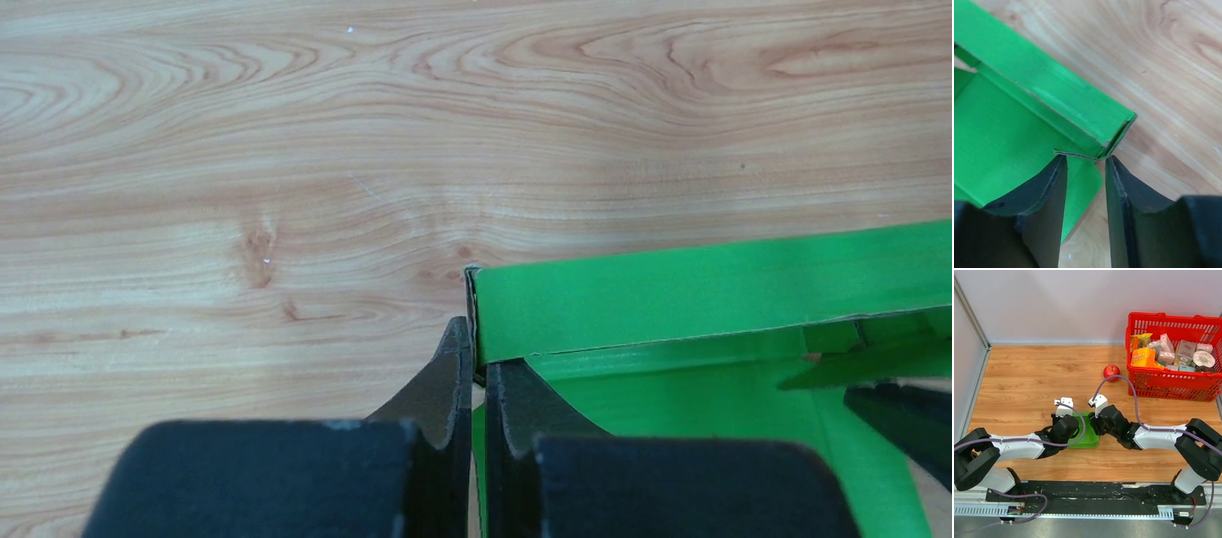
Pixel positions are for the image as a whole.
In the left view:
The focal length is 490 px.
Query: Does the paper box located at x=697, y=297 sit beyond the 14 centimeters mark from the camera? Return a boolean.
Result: false
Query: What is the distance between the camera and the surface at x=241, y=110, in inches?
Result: It's 9.1 inches away.
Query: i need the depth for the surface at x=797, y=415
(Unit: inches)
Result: Roughly 6.9 inches from the viewpoint.
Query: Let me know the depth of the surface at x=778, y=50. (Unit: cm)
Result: That's 21.3 centimeters.
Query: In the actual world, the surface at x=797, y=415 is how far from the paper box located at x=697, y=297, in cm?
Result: About 10.6 centimeters apart.
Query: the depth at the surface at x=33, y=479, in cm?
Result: Roughly 20.0 centimeters from the viewpoint.
